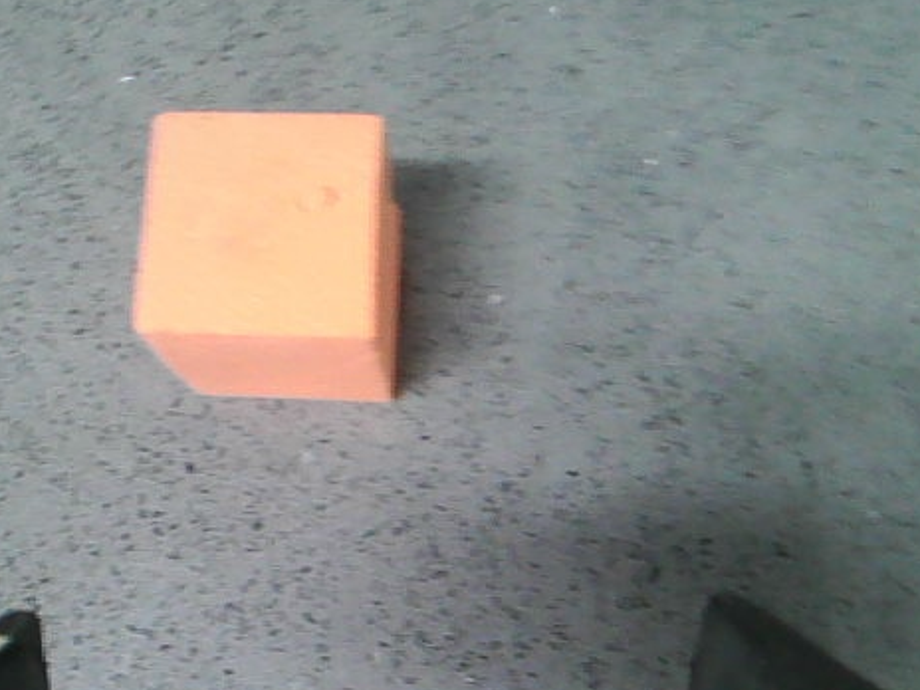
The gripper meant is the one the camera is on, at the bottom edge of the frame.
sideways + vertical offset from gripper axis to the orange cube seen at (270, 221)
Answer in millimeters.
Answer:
left by 29 and up by 29
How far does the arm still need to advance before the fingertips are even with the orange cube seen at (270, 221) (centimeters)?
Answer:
14.9
